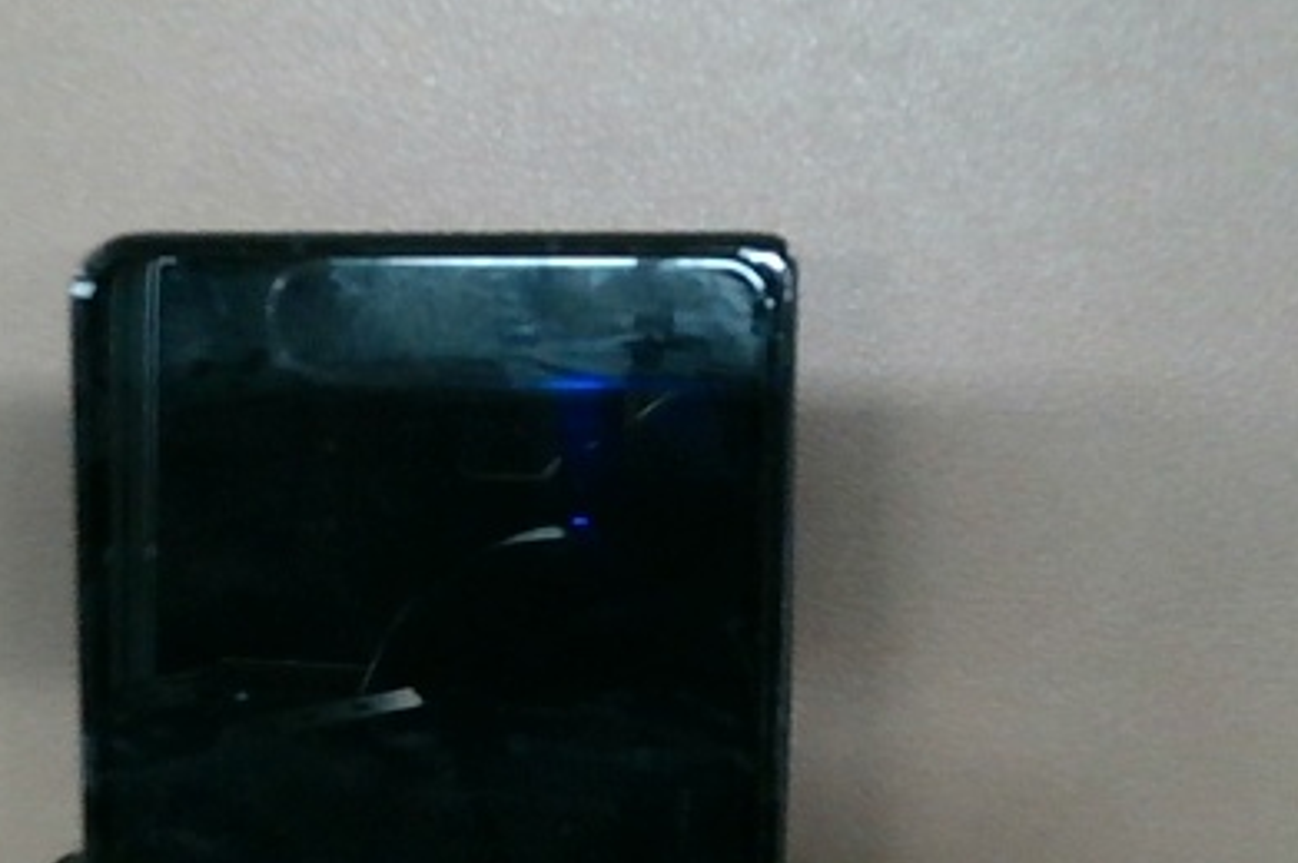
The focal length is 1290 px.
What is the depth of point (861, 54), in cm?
12.6
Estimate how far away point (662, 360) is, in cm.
11.4
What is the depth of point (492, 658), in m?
0.118
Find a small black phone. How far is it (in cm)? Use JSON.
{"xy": [436, 502], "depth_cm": 11.7}
